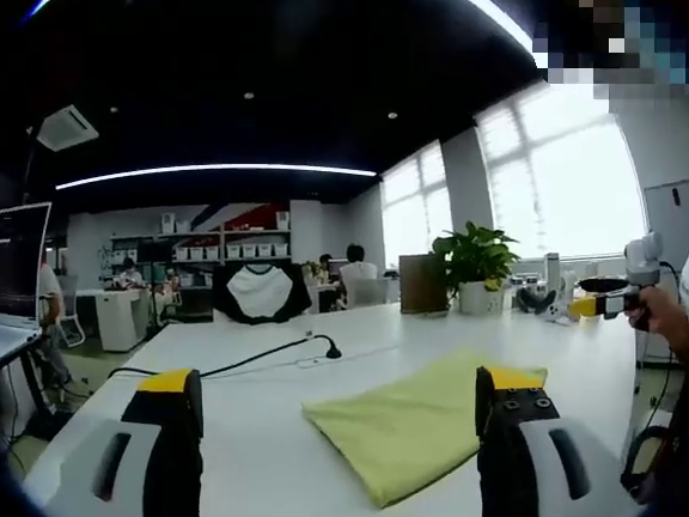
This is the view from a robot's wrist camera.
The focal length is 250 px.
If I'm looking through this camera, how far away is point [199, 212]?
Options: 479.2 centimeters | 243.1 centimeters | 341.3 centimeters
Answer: 479.2 centimeters
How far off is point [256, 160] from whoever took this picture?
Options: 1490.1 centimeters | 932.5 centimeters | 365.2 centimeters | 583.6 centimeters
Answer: 365.2 centimeters
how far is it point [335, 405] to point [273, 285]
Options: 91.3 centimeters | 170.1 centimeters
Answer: 91.3 centimeters
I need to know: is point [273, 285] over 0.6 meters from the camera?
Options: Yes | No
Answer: Yes
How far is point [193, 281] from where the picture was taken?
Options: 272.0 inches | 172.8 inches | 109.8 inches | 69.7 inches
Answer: 172.8 inches
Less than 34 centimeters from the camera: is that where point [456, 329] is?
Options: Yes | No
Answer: No
